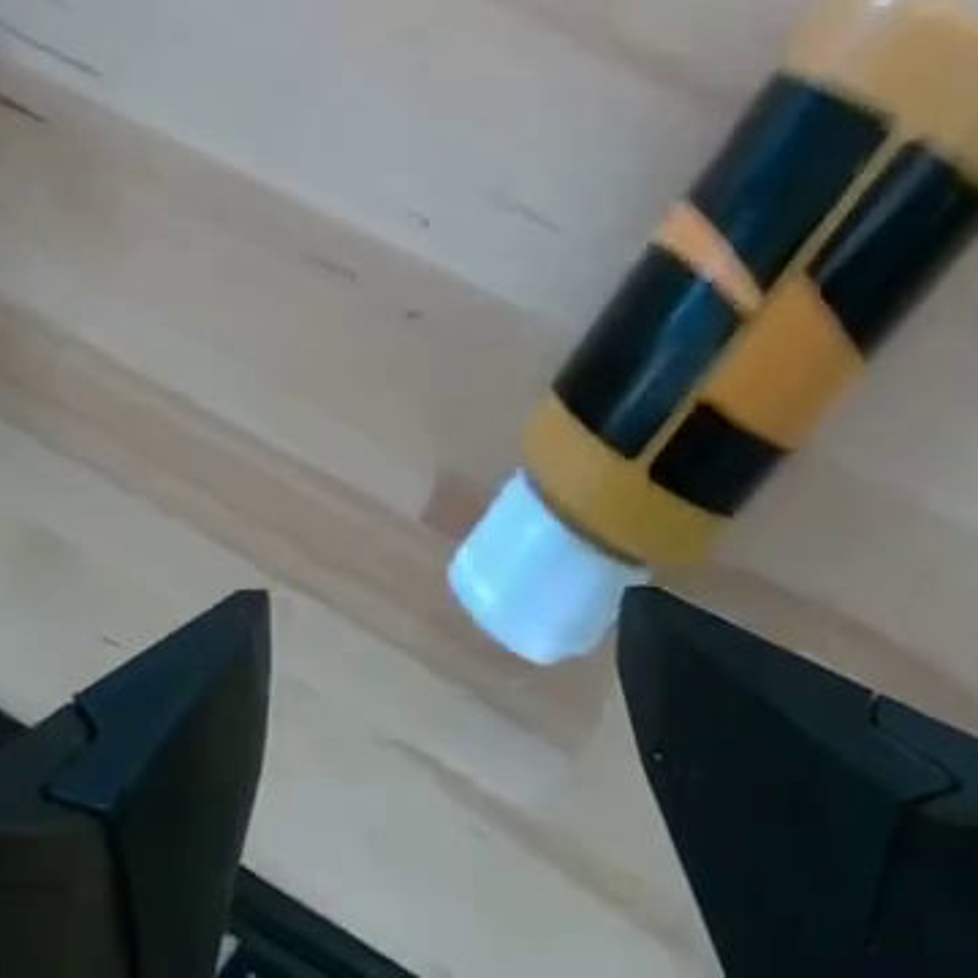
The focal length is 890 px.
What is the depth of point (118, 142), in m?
0.166
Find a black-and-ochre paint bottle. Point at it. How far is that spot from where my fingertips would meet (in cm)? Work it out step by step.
Where the fingertips would meet: at (467, 631), depth ≈ 10.9 cm
Black-and-ochre paint bottle: at (908, 118), depth ≈ 10.1 cm
Forward = object depth - fingertip depth = 10.1 - 10.9 = -0.8 cm
Right of the fingertips ≈ 5.0 cm
Down from the fingertips ≈ -6.0 cm
Total distance = sqrt(forward^2 + right^2 + down^2) = sqrt((-0.8)^2 + 5.0^2 + (-6.0)^2) = 7.9 cm
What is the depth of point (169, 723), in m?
0.070
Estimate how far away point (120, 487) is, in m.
0.186
